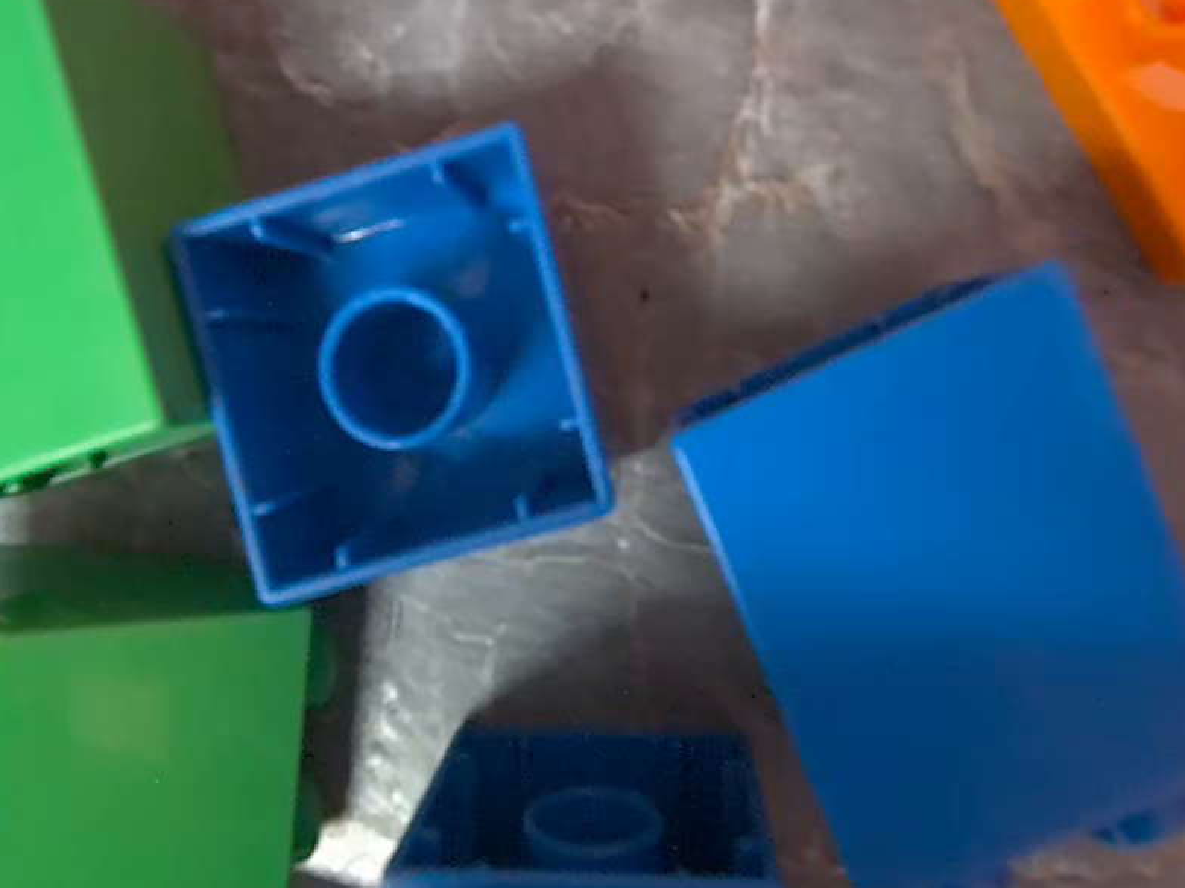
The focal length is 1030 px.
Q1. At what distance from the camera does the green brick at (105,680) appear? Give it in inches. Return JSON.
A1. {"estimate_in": 3}

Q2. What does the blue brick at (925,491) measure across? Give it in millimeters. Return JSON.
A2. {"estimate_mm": 31}

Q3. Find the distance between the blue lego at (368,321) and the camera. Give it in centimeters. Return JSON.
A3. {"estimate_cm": 9}

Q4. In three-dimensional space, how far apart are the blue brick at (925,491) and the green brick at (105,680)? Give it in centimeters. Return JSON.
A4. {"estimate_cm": 7}

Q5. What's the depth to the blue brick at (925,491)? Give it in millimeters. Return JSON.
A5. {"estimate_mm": 77}

